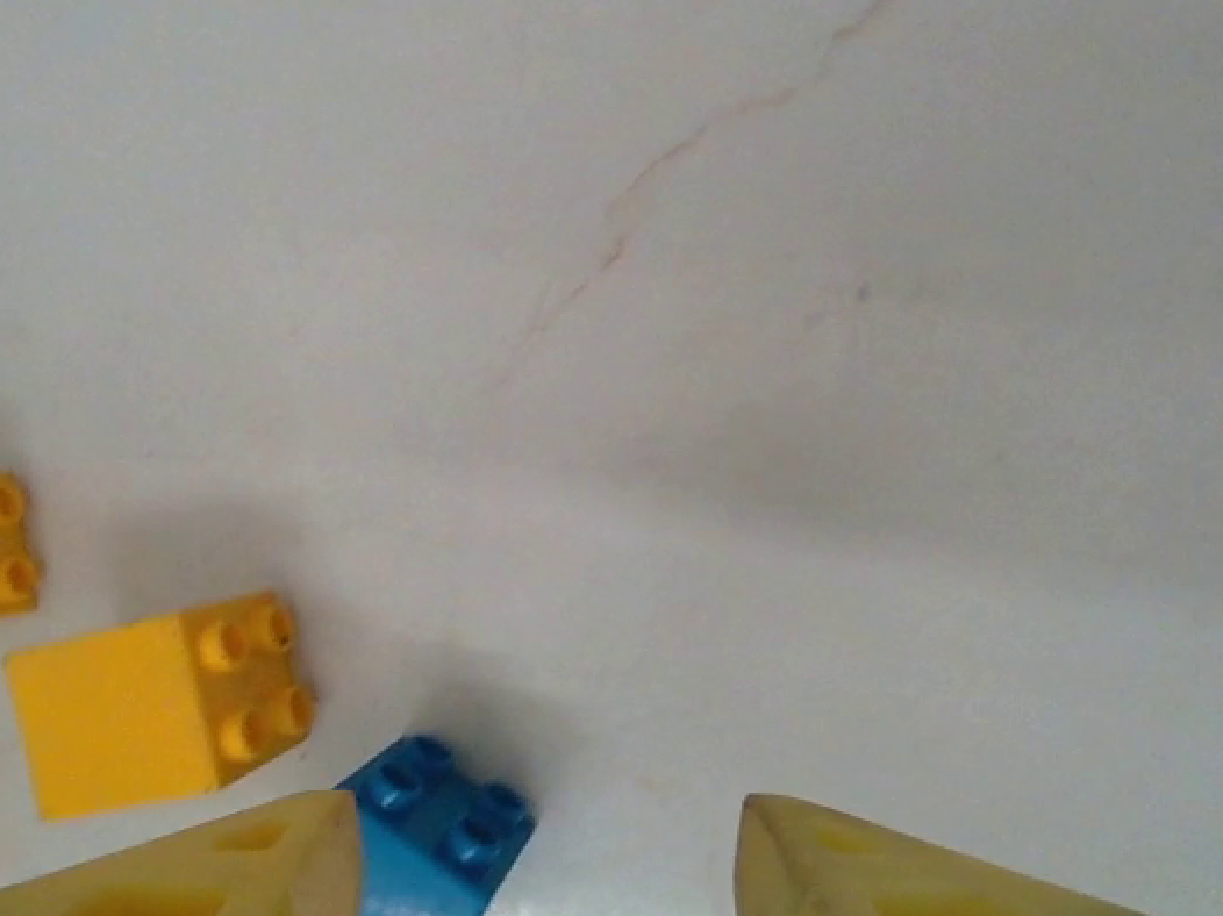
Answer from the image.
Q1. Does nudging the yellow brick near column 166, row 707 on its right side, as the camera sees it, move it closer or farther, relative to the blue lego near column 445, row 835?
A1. farther

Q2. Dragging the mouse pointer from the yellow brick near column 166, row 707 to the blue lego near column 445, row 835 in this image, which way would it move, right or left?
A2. right

